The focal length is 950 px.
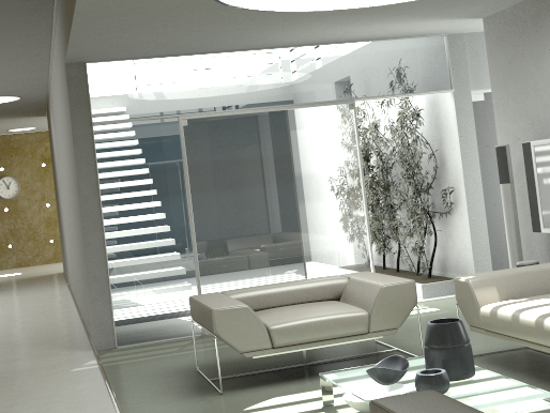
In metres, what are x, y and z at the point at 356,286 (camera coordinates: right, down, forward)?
(0.61, 0.59, 7.15)

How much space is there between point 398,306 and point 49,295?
943cm

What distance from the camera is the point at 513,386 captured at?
4.88 meters

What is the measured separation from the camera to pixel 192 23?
7.46 m

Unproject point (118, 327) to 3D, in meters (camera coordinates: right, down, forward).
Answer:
(-1.47, 1.14, 8.97)

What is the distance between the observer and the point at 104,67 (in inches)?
352

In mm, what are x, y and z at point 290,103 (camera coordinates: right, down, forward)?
(154, -1026, 9381)

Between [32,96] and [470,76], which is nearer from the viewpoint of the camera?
[470,76]

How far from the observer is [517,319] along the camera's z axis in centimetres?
580

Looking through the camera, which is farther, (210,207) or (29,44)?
(29,44)

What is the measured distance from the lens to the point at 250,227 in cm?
924

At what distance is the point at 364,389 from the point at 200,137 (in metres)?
4.43

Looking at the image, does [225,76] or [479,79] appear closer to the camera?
[225,76]

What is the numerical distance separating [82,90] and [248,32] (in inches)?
69.3

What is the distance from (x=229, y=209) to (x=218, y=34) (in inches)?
71.8

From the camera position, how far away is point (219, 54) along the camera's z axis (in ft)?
30.2

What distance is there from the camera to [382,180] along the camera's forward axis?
39.8ft

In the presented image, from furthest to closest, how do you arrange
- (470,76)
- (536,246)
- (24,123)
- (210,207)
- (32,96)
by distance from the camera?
(24,123)
(32,96)
(470,76)
(210,207)
(536,246)

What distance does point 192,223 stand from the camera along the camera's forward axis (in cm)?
908

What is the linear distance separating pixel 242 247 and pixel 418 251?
2654 millimetres

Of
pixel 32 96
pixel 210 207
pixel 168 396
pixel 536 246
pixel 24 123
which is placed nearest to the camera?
pixel 168 396

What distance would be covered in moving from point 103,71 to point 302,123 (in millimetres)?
2000

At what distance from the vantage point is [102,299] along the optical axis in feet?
29.3
